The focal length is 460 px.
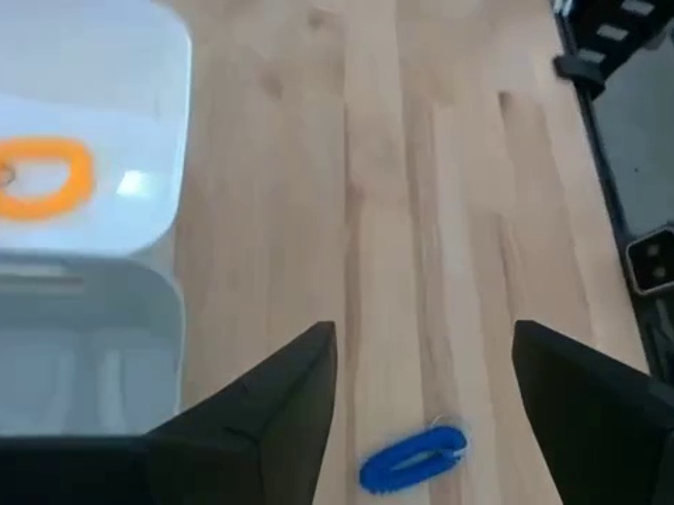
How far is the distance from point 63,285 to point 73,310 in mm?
29

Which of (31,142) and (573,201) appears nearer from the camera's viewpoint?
(31,142)

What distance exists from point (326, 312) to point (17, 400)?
154 mm

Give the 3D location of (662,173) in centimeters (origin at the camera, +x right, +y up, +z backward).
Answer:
(133.7, 32.7, -174.5)

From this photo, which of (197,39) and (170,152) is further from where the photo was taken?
(197,39)

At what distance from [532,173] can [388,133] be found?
128 mm

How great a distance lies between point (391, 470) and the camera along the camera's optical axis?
0.24 meters

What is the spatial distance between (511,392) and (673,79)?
2525mm

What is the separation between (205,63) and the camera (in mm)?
331

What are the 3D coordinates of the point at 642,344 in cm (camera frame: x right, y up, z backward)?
(23.2, -7.0, -32.2)

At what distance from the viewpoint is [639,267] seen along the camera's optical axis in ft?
1.09

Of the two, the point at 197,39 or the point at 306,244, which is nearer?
the point at 306,244

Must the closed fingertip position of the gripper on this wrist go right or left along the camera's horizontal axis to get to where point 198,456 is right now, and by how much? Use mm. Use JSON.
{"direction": "left", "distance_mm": 34}

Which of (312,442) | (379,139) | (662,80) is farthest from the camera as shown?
(662,80)

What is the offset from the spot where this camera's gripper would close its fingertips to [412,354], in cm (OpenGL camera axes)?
(2.6, -4.3, -16.9)

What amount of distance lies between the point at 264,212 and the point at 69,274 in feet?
0.41

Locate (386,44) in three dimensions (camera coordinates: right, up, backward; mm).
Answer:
(43, 178, -386)

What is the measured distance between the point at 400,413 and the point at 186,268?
14.8 cm

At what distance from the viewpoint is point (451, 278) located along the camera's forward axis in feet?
1.00

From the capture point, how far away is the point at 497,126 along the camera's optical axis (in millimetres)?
378

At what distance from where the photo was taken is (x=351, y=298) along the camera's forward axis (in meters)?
0.28

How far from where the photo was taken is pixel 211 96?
320 mm

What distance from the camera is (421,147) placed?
0.35m

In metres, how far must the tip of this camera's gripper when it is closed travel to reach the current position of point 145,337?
0.18

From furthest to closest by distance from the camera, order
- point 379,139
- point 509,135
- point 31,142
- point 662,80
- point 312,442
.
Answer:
point 662,80
point 509,135
point 379,139
point 31,142
point 312,442

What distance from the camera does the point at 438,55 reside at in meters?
0.40

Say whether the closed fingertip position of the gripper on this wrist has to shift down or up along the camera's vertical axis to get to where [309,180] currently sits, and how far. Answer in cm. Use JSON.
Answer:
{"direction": "up", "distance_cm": 6.9}
